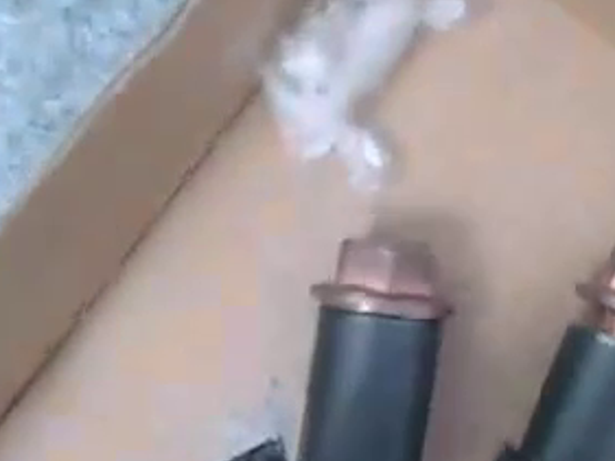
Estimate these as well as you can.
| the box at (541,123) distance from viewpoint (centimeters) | 15.1 |
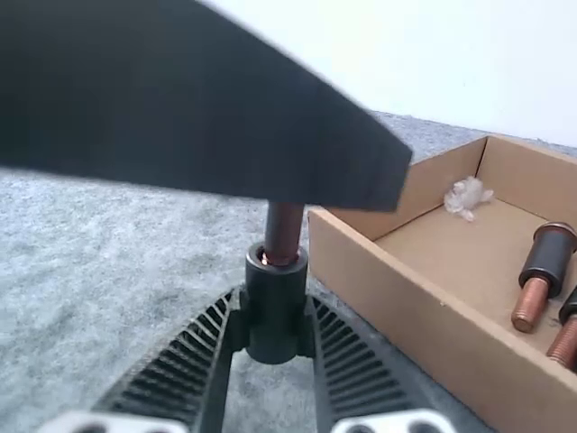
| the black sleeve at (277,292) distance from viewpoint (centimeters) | 10.8 |
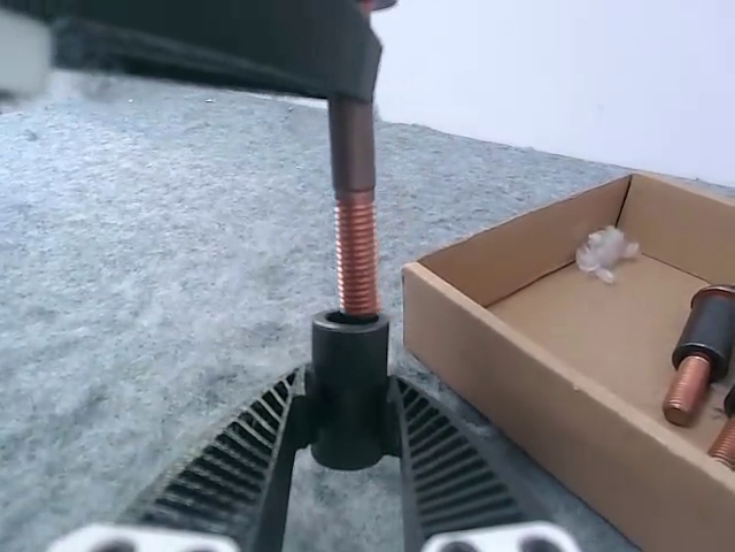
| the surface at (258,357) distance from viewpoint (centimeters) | 19.8 |
